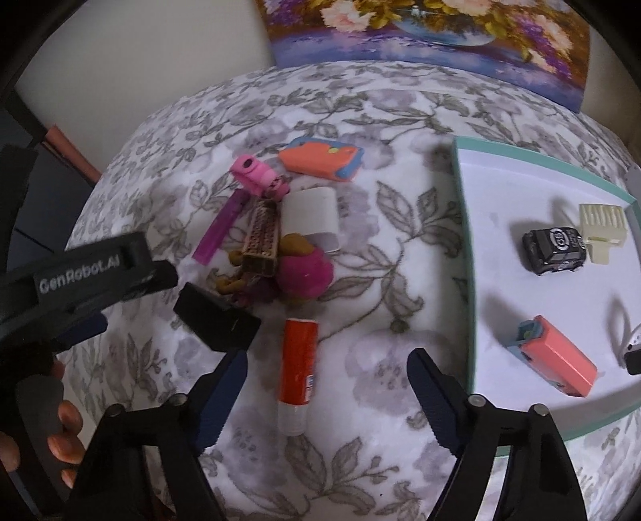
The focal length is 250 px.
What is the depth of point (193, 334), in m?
0.184
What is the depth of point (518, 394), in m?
0.114
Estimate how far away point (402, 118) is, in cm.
21.3
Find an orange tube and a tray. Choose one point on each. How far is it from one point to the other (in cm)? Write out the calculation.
Orange tube: at (301, 333), depth ≈ 14.0 cm
Tray: at (513, 190), depth ≈ 15.9 cm
Difference in the image plane ≈ 21.0 cm
Depth difference = 15.9 - 14.0 = 1.9 cm
Straight-line distance = √(difference in the image plane² + depth difference²) = √(21.0² + 1.9²) = 21.1 cm
